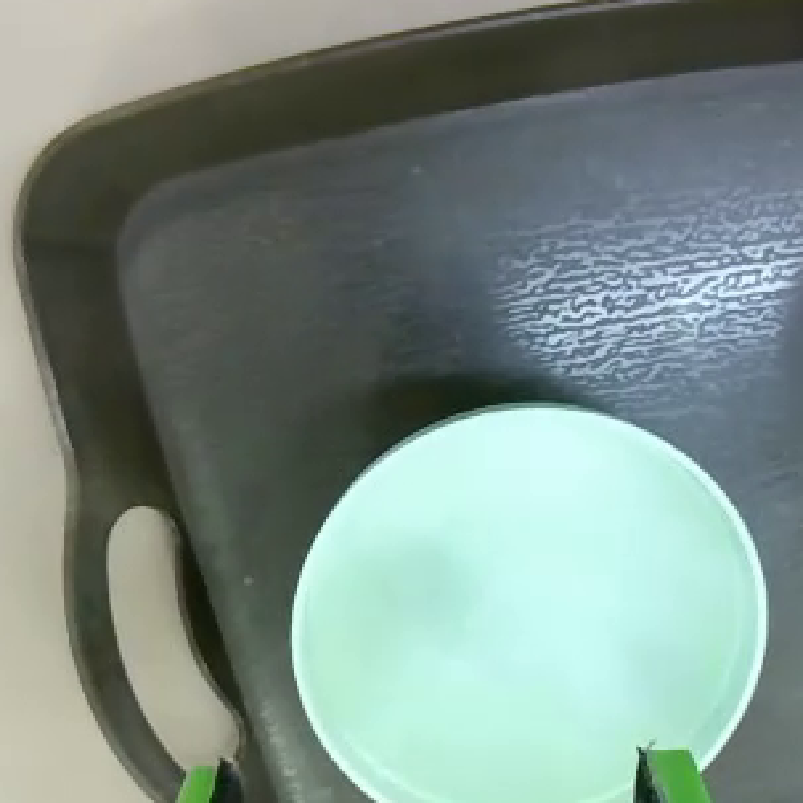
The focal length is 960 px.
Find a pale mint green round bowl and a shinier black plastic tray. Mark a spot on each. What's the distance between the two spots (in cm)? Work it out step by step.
Pale mint green round bowl: at (534, 589), depth ≈ 25.5 cm
Shinier black plastic tray: at (738, 221), depth ≈ 25.4 cm
Offset across the image ≈ 11.7 cm
Depth offset = 25.5 - 25.4 = 0.1 cm
Distance = sqrt(offset across the image^2 + depth offset^2) = sqrt(11.7^2 + 0.1^2) = 11.7 cm
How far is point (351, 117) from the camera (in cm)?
23.3
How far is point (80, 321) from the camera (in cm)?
23.4
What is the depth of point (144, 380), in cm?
25.1
